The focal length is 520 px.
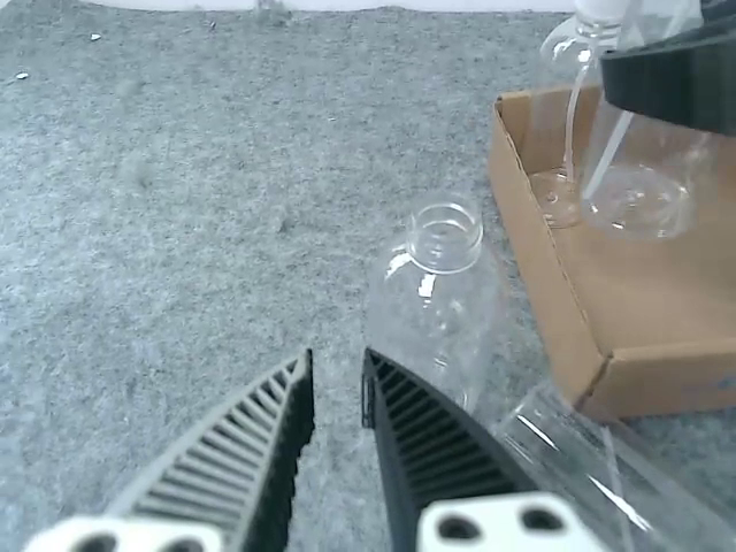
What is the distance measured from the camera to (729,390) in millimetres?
232

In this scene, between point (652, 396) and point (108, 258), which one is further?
point (108, 258)

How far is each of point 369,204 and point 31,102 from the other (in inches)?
12.63

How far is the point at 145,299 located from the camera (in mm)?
305

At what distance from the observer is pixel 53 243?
0.34m

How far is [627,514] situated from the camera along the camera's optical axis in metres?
0.23

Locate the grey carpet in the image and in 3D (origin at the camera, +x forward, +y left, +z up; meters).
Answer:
(174, 174), at (0.367, 0.135, 0.074)

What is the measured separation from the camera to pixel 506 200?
1.017 feet

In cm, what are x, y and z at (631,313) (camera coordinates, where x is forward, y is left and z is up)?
(28.9, -14.7, -1.9)

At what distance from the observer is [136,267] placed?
319mm

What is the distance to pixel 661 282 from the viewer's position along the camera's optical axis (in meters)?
0.30

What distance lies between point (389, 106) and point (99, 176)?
217mm

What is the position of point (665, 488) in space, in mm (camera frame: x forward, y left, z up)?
(231, -133, -93)

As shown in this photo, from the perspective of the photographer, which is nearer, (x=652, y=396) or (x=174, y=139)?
(x=652, y=396)

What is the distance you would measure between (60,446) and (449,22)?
426 mm

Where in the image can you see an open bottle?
(442,293)

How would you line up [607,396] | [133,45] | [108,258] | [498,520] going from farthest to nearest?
[133,45] > [108,258] > [607,396] > [498,520]

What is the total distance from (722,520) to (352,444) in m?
0.16

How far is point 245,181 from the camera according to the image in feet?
1.18
